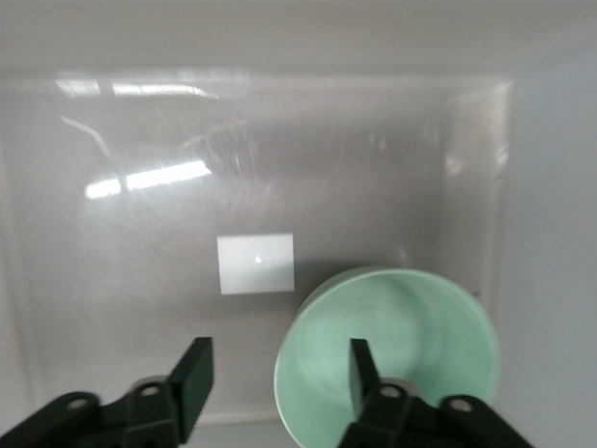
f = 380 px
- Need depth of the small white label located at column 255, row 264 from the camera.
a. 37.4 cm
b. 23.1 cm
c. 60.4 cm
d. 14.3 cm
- b
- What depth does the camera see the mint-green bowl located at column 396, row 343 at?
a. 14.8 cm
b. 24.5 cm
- b
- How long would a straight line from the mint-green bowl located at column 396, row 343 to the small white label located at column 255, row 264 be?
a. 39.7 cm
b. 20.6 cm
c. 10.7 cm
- c
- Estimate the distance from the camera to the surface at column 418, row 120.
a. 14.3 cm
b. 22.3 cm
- b
